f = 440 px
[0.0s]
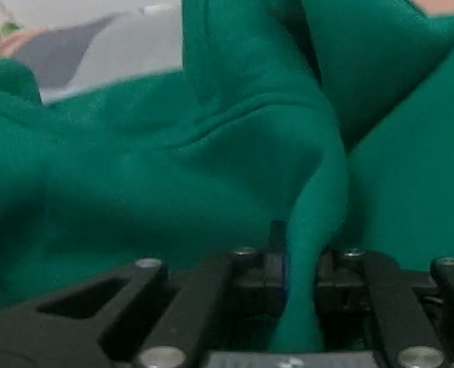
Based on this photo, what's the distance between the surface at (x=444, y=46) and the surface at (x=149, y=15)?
15.3 inches
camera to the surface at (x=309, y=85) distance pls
6.1 inches
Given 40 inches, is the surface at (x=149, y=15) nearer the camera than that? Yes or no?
yes
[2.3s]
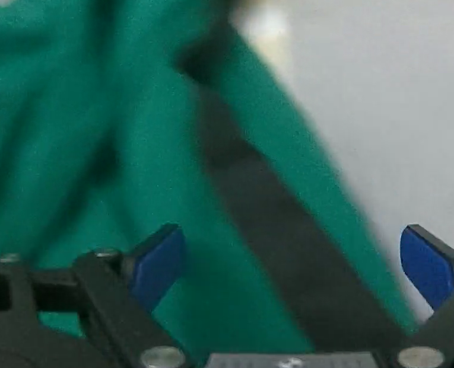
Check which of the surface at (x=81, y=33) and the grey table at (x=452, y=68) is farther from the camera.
the surface at (x=81, y=33)
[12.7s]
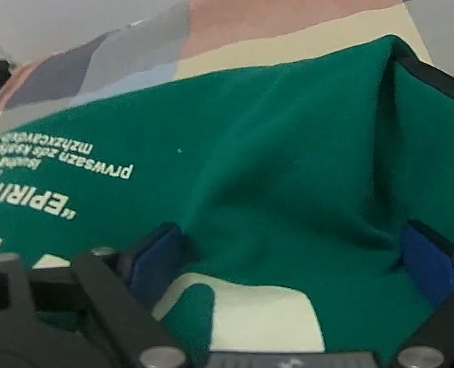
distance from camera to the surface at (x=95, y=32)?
68.8 inches
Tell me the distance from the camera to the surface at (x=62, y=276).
3.7 inches
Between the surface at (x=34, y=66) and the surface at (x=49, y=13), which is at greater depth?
the surface at (x=49, y=13)
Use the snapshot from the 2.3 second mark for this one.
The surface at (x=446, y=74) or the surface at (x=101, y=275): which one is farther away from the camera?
the surface at (x=446, y=74)
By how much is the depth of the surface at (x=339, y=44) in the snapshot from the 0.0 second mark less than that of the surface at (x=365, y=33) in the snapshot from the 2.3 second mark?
3.8 inches
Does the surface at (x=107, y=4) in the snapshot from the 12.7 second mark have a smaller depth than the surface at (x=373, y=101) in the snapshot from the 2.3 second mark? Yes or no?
no
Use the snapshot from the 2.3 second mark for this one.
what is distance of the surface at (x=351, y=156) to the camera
8.5 inches
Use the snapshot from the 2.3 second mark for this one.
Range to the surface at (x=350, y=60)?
9.7 inches
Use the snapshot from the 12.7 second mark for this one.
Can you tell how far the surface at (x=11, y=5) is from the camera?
66.8 inches
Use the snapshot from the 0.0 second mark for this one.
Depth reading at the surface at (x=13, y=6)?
66.2 inches
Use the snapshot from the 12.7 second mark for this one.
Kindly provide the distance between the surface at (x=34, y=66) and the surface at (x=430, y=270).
29.5 inches
